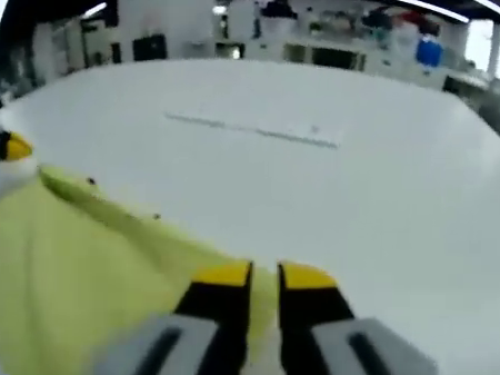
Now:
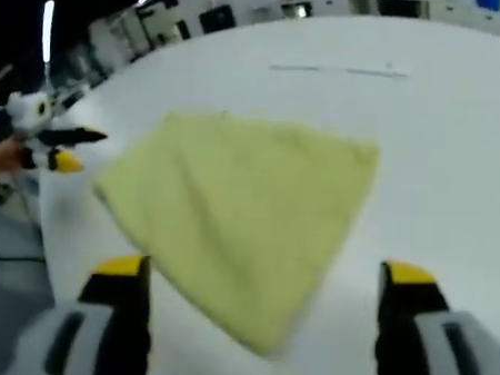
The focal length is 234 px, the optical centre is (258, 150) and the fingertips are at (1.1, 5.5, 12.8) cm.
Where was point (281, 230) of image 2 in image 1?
out of view
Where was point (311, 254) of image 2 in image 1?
out of view
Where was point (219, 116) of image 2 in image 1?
[85, 185]
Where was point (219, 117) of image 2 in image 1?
[84, 186]
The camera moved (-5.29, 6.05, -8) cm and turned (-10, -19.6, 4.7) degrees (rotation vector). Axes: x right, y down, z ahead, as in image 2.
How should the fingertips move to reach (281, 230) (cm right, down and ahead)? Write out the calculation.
In image 1: out of view, so can't triangulate
Depth: about 17.4 cm
Right of the camera: about 1.8 cm
Down from the camera: about 6.2 cm
Offset = (right, down, depth) - fingertips = (1.8, 6.2, 17.4) - (1.1, 5.5, 12.8) = (0.7, 0.7, 4.6) cm
Between the fingers? no
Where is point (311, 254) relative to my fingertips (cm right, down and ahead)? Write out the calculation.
In image 1: out of view, so can't triangulate
Depth: about 15.2 cm
Right of the camera: about 3.7 cm
Down from the camera: about 7.4 cm
Offset = (right, down, depth) - fingertips = (3.7, 7.4, 15.2) - (1.1, 5.5, 12.8) = (2.6, 1.9, 2.4) cm
Between the fingers? no
